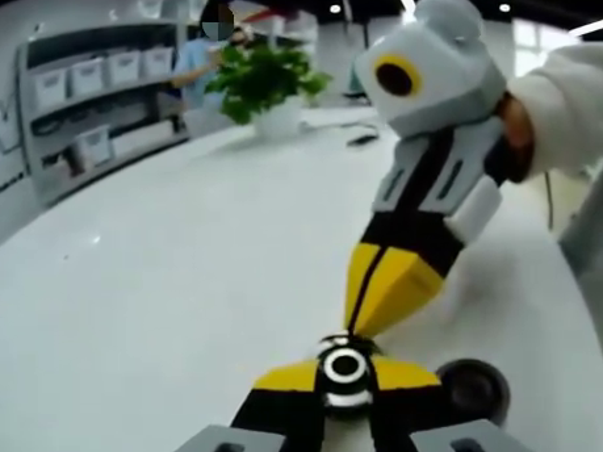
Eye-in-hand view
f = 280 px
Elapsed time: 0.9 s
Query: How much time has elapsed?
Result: The elapsed time is 0.9 seconds.
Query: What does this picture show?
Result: A yellow, black and grey gripper and another similar hand-held one meet at a small black and white round object on a white table, with a green plant and shelves behind.
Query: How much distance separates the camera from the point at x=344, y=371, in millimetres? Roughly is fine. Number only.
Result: 119
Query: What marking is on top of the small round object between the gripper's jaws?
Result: A white ring
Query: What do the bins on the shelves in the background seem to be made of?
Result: Plastic
